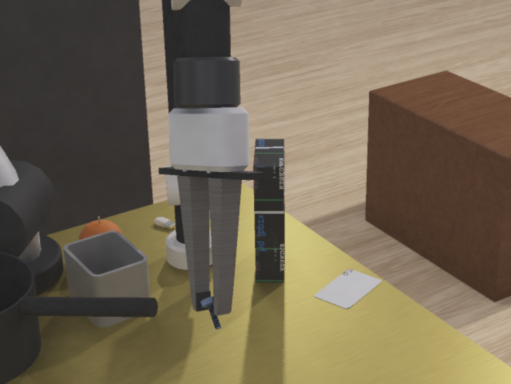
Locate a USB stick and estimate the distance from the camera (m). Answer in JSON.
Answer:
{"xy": [164, 222], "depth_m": 1.564}

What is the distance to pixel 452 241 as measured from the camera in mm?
2726

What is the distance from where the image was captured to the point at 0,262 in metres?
1.324

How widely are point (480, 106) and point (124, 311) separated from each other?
1780 millimetres

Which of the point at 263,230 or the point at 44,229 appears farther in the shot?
the point at 44,229

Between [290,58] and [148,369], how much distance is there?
314.9cm

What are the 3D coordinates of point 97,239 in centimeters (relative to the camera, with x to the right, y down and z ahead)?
(-20.9, 6.3, 139.5)

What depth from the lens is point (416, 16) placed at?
15.675 feet

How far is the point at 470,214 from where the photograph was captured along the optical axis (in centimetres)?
263.6

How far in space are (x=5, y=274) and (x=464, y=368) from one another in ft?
1.891

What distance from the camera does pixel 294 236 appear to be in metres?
1.537

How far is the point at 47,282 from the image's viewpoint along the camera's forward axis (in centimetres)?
141.2

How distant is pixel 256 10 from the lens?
4.912 metres

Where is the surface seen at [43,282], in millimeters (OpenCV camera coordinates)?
(-282, 119, 1405)

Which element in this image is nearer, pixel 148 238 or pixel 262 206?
pixel 262 206

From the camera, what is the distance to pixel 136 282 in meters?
1.336

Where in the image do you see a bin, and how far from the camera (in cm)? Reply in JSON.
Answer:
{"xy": [102, 260], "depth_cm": 141.3}

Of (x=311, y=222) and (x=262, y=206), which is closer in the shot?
(x=262, y=206)

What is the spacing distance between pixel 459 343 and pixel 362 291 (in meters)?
0.162
